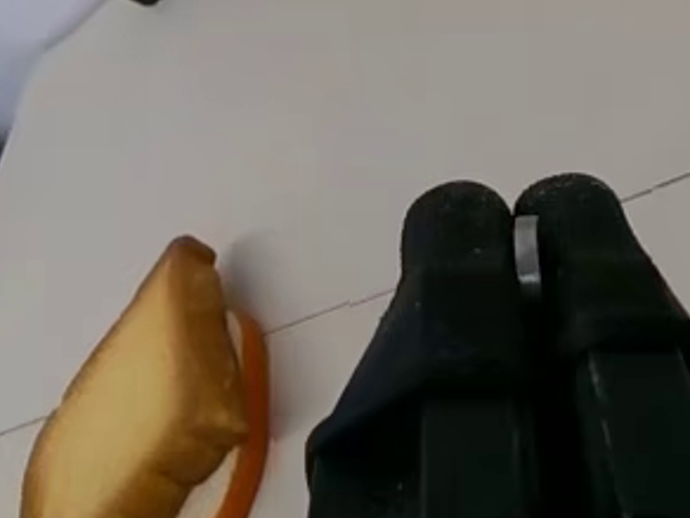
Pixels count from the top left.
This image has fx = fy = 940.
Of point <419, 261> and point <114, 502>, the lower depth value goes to point <419, 261>.
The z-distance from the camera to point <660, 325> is 6.7 cm.
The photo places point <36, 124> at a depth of 79.9 cm.
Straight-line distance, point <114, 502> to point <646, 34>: 25.8 cm.
